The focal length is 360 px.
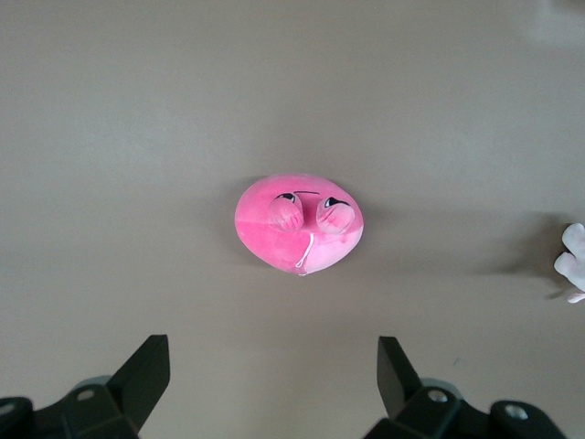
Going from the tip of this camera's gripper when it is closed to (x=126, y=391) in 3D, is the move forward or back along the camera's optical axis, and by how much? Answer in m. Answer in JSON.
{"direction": "back", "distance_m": 0.045}

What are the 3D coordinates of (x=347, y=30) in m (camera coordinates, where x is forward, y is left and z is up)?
(0.570, -0.085, 0.312)

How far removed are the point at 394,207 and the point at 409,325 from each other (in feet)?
0.726

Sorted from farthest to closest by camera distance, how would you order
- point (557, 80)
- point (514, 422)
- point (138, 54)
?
point (557, 80), point (138, 54), point (514, 422)

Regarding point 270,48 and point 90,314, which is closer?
point 270,48

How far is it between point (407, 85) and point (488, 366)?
0.539 meters

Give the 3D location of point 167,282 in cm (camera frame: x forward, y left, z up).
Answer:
(61.8, 22.3, -10.3)

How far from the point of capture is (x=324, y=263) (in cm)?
50.4

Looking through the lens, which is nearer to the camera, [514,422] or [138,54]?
[514,422]

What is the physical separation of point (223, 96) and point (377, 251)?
1.212 ft

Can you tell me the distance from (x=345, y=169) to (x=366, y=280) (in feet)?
0.657

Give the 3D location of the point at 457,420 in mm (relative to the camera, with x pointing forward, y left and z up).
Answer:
(98, -45, -55)

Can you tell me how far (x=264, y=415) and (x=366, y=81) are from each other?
0.627m

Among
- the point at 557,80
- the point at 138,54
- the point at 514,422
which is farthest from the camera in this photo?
the point at 557,80

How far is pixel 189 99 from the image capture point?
575 mm

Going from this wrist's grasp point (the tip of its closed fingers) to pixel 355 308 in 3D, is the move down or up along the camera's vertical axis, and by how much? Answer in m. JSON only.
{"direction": "down", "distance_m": 0.092}

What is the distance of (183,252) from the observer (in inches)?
24.08

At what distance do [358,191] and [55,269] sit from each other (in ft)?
1.770

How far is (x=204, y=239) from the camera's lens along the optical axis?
24.01 inches

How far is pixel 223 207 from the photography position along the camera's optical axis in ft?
1.979

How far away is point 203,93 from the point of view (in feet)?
1.885

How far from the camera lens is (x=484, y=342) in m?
0.661

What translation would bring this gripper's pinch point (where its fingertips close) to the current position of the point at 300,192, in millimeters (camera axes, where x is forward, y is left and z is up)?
(316, -17, 104)

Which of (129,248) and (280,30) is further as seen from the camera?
(129,248)

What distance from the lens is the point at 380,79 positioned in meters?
0.584

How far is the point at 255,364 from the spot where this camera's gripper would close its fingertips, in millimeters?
526

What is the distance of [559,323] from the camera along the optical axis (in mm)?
663
